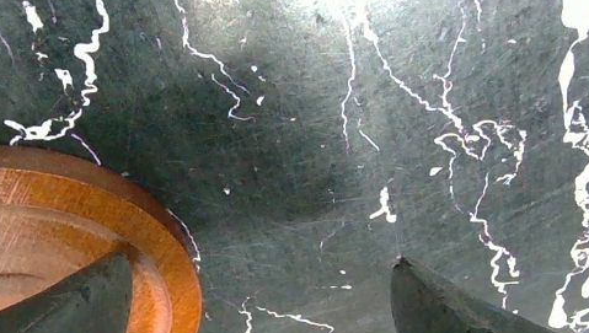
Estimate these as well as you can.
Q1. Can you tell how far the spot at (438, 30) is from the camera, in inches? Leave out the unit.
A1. 5.8

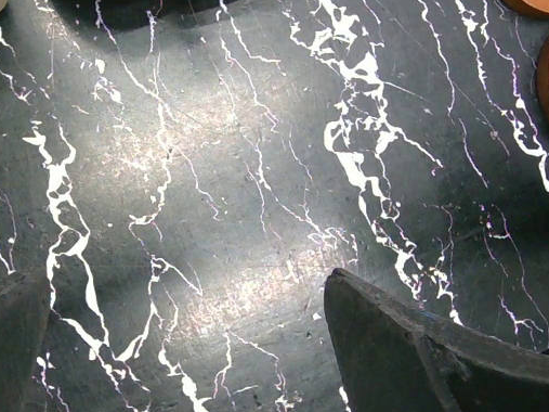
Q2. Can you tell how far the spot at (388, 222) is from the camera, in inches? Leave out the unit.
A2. 13.6

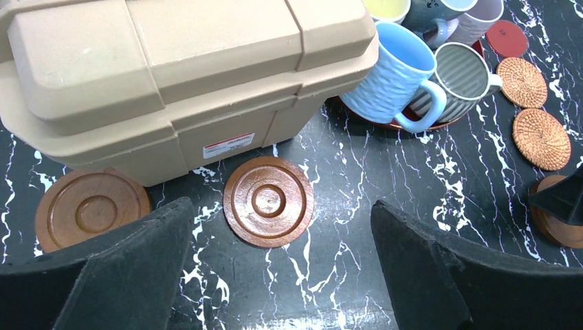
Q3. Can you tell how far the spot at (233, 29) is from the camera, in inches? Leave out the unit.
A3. 6.6

